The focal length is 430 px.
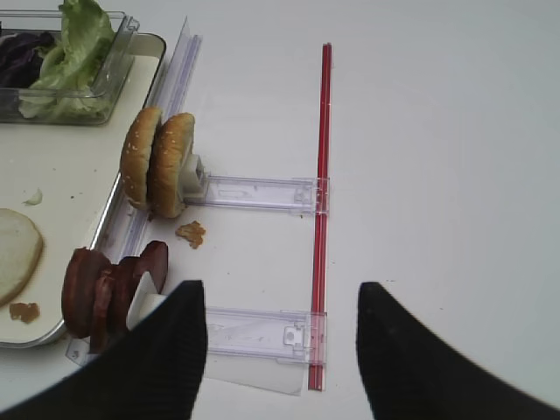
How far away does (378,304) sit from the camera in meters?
0.101

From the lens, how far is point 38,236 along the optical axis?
1.202ft

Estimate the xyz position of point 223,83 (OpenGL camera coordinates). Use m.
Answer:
(-0.068, 0.130, -0.492)

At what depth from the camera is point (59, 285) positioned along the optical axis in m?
0.351

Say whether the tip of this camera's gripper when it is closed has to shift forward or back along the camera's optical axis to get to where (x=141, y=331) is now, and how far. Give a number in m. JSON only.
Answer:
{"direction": "back", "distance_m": 0.030}

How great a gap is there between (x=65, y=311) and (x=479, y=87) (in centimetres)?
45.8

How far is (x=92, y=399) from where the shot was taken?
66 mm

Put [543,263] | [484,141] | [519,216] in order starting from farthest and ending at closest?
1. [484,141]
2. [519,216]
3. [543,263]

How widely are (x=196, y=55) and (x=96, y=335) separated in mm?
354

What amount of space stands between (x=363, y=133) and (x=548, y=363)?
25.4 centimetres

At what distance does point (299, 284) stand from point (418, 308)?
0.096m

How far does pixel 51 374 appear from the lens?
0.313 m

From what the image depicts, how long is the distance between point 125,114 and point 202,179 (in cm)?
14.2

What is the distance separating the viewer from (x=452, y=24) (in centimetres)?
55.0

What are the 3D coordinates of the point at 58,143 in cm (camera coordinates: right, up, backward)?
(-22.9, 5.4, -43.9)

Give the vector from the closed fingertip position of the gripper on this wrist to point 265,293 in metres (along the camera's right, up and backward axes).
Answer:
(-0.014, -0.046, -0.228)

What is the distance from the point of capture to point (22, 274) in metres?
0.346

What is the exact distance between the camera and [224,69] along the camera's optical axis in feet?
1.661

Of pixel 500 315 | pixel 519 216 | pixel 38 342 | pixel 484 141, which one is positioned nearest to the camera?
pixel 38 342

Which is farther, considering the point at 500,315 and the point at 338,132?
the point at 338,132

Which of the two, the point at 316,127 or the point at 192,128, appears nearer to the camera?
the point at 192,128

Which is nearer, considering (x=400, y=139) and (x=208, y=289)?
(x=208, y=289)

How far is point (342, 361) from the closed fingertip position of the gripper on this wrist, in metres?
0.221

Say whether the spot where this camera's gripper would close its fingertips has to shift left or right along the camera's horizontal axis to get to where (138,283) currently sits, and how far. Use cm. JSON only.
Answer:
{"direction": "left", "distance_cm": 9.9}

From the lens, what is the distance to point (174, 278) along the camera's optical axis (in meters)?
0.355

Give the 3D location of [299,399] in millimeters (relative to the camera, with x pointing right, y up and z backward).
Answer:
(12, -143, -303)

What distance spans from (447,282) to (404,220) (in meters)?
0.064
